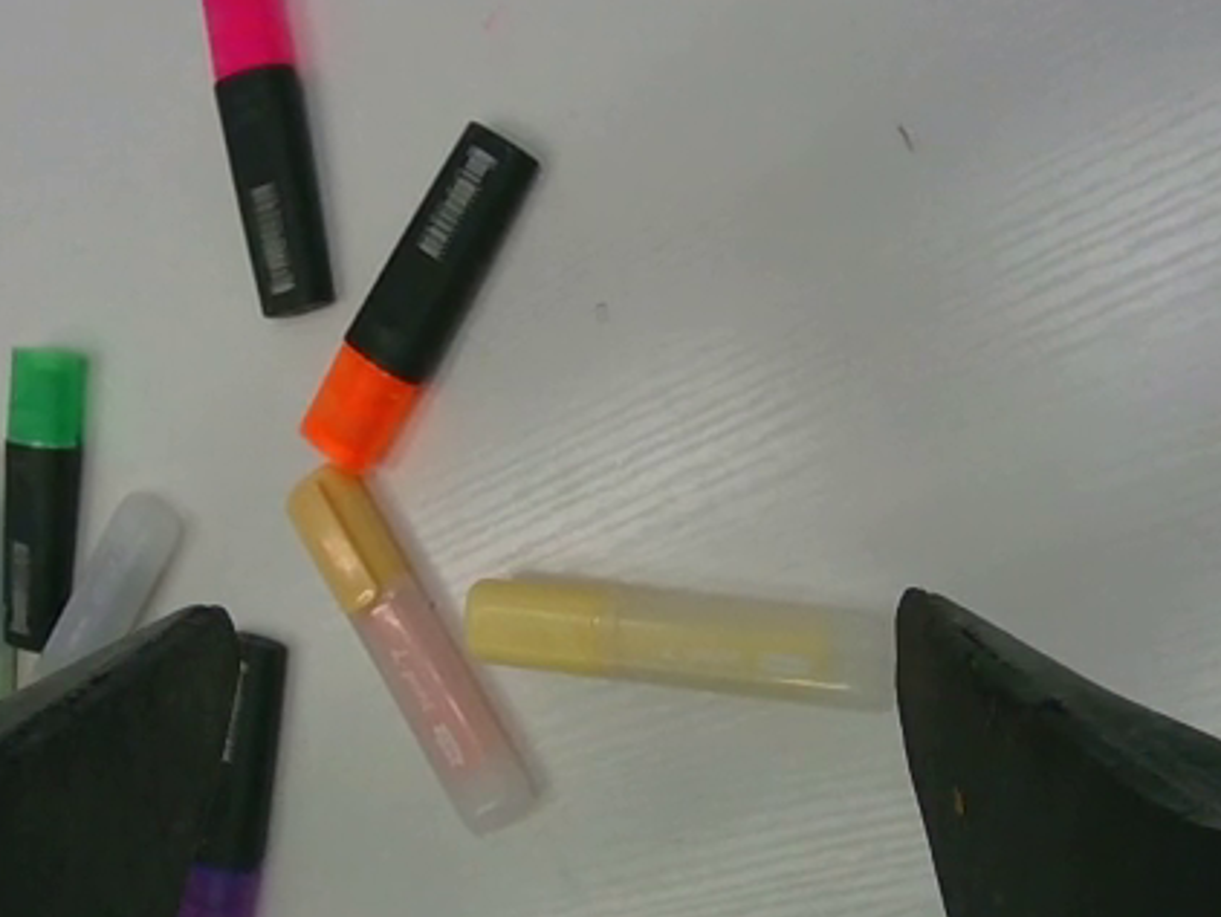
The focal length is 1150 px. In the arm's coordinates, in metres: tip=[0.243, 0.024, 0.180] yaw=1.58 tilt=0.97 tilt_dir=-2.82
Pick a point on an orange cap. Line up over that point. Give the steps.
Orange cap: at (360, 409)
Going straight down, the gripper lands at: (836, 564)
Error right in the image ≈ -0.134 m
Error up in the image ≈ 0.044 m
Image right, in the arm's axes = (cos(yaw), sin(yaw)) = (cos(1.58), sin(1.58)) = (-0.009, 1.000)
Image up, in the arm's axes = (-sin(yaw), cos(yaw)) = (-1.000, -0.009)
Move = error right × image right + error up × image up = -0.134 × (-0.009, 1.000) + 0.044 × (-1.000, -0.009) = (-0.043, -0.134) m
Goal = tip + move = (0.243, 0.024) + (-0.043, -0.134) = (0.200, -0.110) m
Distance to move = √((-0.043)² + (-0.134)²) = 0.141 m
Already lined up (within 0.02 m)? 0.141 ≥ 0.02, so no
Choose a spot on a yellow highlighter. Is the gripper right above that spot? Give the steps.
Yellow highlighter: at (811, 655)
Going straight down, the gripper lands at: (836, 564)
Error right in the image ≈ -0.003 m
Error up in the image ≈ -0.022 m
Image right, in the arm's axes = (cos(yaw), sin(yaw)) = (cos(1.58), sin(1.58)) = (-0.009, 1.000)
Image up, in the arm's axes = (-sin(yaw), cos(yaw)) = (-1.000, -0.009)
Move = error right × image right + error up × image up = -0.003 × (-0.009, 1.000) + (-0.022) × (-1.000, -0.009) = (0.022, -0.003) m
Goal = tip + move = (0.243, 0.024) + (0.022, -0.003) = (0.265, 0.021) m
Distance to move = √(0.022² + (-0.003)²) = 0.022 m
Lined up (within 0.02 m)? 0.022 ≥ 0.02, so no
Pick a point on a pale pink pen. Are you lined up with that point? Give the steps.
Pale pink pen: at (348, 539)
Going straight down, the gripper lands at: (836, 564)
Error right in the image ≈ -0.139 m
Error up in the image ≈ 0.006 m
Image right, in the arm's axes = (cos(yaw), sin(yaw)) = (cos(1.58), sin(1.58)) = (-0.009, 1.000)
Image up, in the arm's axes = (-sin(yaw), cos(yaw)) = (-1.000, -0.009)
Move = error right × image right + error up × image up = -0.139 × (-0.009, 1.000) + 0.006 × (-1.000, -0.009) = (-0.005, -0.139) m
Goal = tip + move = (0.243, 0.024) + (-0.005, -0.139) = (0.238, -0.115) m
Distance to move = √((-0.005)² + (-0.139)²) = 0.139 m
Lined up (within 0.02 m)? 0.139 ≥ 0.02, so no
